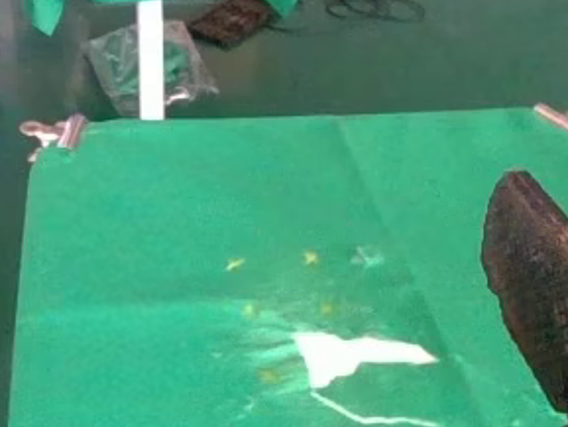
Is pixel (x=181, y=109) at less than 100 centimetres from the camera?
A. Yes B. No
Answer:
B
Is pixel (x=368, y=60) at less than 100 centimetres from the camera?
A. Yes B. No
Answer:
B
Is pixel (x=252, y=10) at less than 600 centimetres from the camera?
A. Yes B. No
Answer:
A
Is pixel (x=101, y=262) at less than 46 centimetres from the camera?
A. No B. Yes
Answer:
A
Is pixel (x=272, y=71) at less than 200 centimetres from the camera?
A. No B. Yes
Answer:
A
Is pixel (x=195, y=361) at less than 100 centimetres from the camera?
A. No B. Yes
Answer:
B
